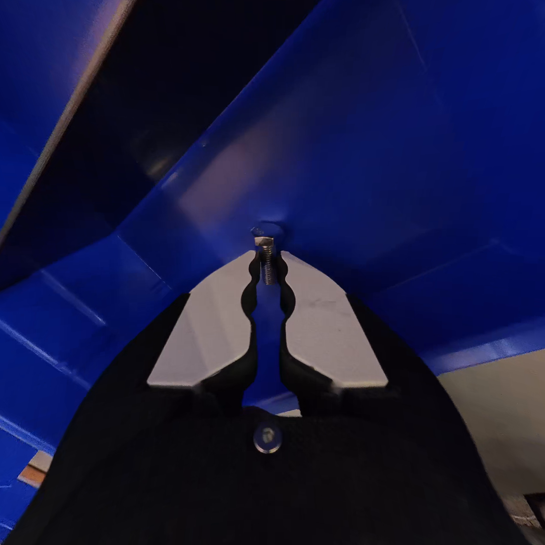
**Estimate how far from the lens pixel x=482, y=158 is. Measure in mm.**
98mm

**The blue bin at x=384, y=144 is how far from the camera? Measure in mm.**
106mm

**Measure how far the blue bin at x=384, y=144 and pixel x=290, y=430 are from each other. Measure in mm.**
117mm

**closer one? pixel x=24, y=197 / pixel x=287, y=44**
pixel x=24, y=197

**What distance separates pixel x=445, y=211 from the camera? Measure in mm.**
115mm

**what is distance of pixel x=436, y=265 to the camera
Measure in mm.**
129mm

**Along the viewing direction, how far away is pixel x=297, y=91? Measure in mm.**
102mm

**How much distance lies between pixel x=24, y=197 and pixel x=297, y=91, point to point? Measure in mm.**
105mm

